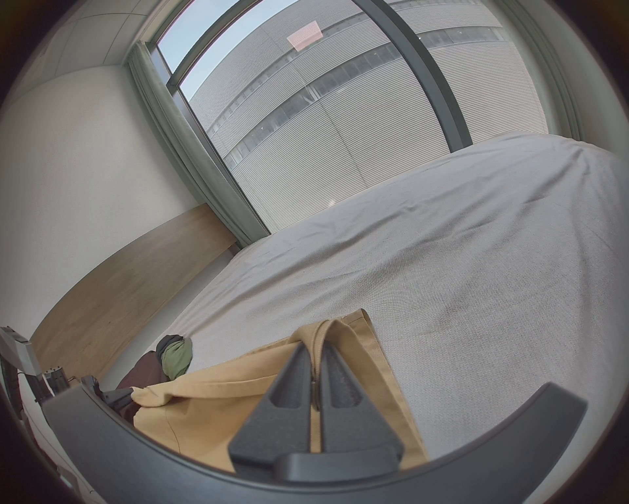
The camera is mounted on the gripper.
### In this picture, how far from the camera is pixel column 179, row 256?
(A) 274.8 cm (B) 486.1 cm (C) 155.3 cm (D) 87.8 cm
(D)

### Given pixel column 258, row 182 and pixel column 401, row 256, return the one farther from the camera.
(A) pixel column 401, row 256 (B) pixel column 258, row 182
(B)

### distance camera pixel column 255, row 192
(A) 116.6 cm (B) 352.0 cm (C) 243.6 cm (D) 168.5 cm
(A)

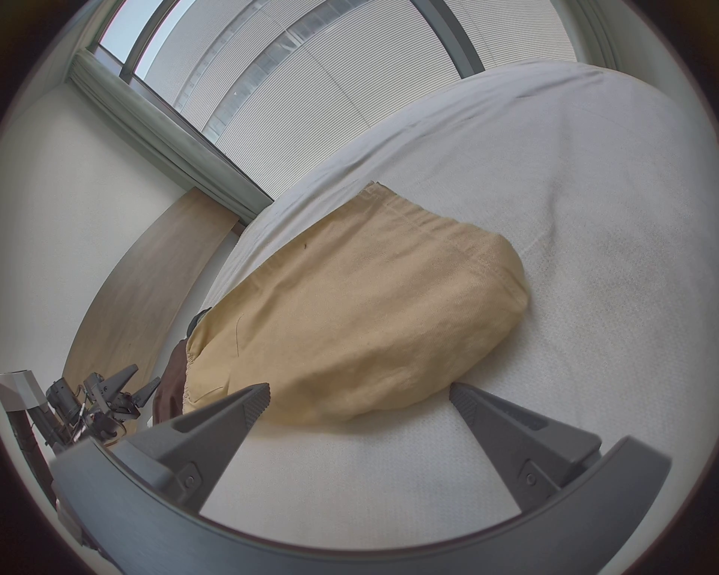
### In this picture, how far from the camera is pixel column 509, row 278?
(A) 8.0 cm (B) 3.7 cm
(A)

### Given pixel column 419, row 376 and pixel column 331, row 429, return the one farther from the camera.
(A) pixel column 331, row 429 (B) pixel column 419, row 376
(A)

### distance camera pixel column 392, row 111
(A) 115.9 cm (B) 54.8 cm (C) 79.7 cm (D) 168.7 cm
(C)

